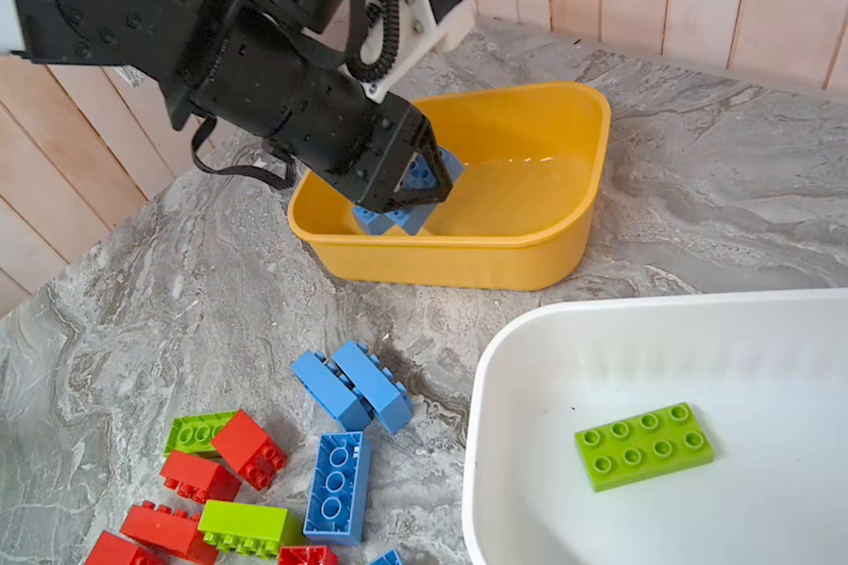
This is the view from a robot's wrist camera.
**Guess the length of the single green brick. (in cm)**
~6.4cm.

**What's the camera's distance to the single green brick, in cm?**
~30.5cm.

